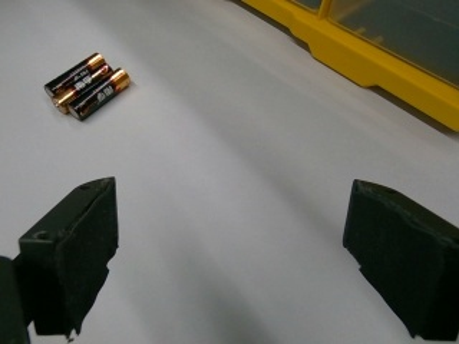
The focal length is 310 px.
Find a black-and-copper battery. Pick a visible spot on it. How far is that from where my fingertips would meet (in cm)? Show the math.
Where the fingertips would meet: pixel (225, 190), depth ~ 11.2 cm
Black-and-copper battery: pixel (98, 95), depth ~ 22.3 cm
Ahead = object depth - fingertip depth = 22.3 - 11.2 = 11.1 cm
Right of the fingertips ~ -8.2 cm
Down from the fingertips ~ -6.2 cm
Total distance = sqrt(ahead**2 + right**2 + down**2) = sqrt(11.1**2 + (-8.2)**2 + (-6.2)**2) = 15.1 cm
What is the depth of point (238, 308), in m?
0.149
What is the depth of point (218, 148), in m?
0.204
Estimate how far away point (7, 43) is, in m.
0.281
